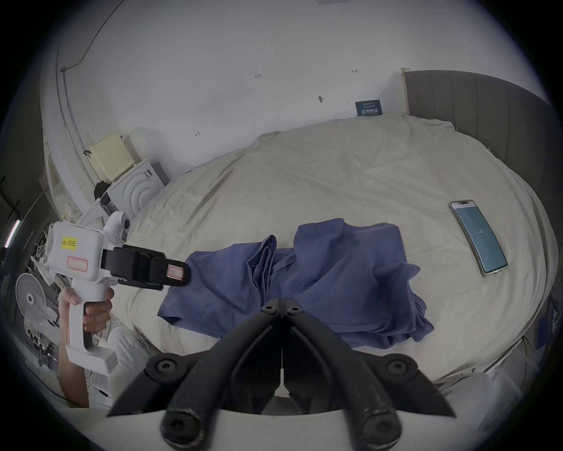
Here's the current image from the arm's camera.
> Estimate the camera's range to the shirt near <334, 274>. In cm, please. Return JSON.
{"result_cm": 17.0}
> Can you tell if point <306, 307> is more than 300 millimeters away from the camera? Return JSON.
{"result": false}
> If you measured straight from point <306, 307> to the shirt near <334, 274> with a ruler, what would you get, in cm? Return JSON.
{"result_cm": 4.6}
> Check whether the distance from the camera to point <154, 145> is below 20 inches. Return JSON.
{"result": false}
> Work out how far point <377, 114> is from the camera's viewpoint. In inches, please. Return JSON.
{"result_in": 32.9}
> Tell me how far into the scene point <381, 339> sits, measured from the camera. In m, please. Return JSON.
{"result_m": 0.122}
